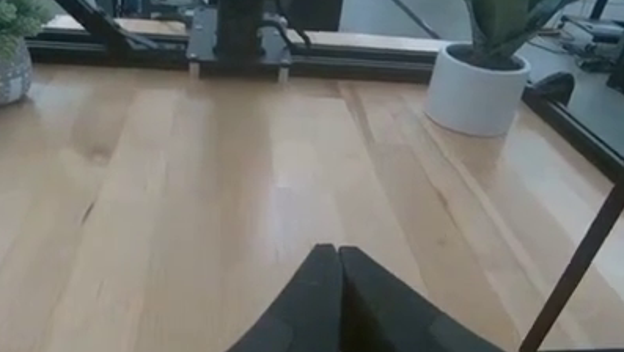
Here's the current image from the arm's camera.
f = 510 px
Query: how far away is the surface at (426,346) from the camera in this shot
Result: 6.5 centimetres
Query: For this image, determine the depth of the surface at (63,231).
Result: 35.0 centimetres
Query: Give me the range from the camera to the surface at (621,340).
Result: 33.1 centimetres
Query: Is it the surface at (220,341) or the surface at (205,73) that's farther from the camera?
Result: The surface at (205,73)
